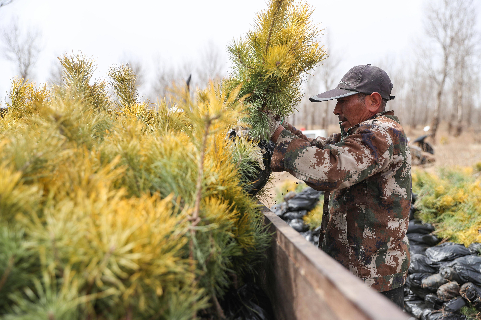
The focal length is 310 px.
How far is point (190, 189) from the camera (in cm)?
59.4
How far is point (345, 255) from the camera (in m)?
1.116
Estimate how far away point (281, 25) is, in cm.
86.8
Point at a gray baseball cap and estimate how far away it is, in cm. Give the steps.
Position in the image: (360, 84)
Edges: (309, 98), (388, 77)
Apparent size = √((388 - 309)² + (98 - 77)²) = 82 px
Actual size ≈ 30.7 cm
Distance = focal length × actual size / apparent size = 310 × 30.7 / 82 = 116.1 cm
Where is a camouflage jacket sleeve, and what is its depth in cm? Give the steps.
Position in the image: (334, 157)
Edges: (271, 164), (392, 151)
Apparent size = √((392 - 271)² + (164 - 151)²) = 122 px
Actual size ≈ 37.2 cm
Distance = focal length × actual size / apparent size = 310 × 37.2 / 122 = 94.5 cm
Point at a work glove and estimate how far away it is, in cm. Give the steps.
Position in the image: (247, 135)
Edges: (250, 156), (267, 112)
Apparent size = √((267 - 250)² + (156 - 112)²) = 47 px
Actual size ≈ 14.6 cm
Distance = focal length × actual size / apparent size = 310 × 14.6 / 47 = 96.3 cm
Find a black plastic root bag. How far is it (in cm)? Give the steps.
Position in the image: (445, 253)
Edges: (427, 257), (468, 249)
Apparent size = √((468 - 427)² + (257 - 249)²) = 42 px
Actual size ≈ 24.8 cm
Distance = focal length × actual size / apparent size = 310 × 24.8 / 42 = 183.0 cm
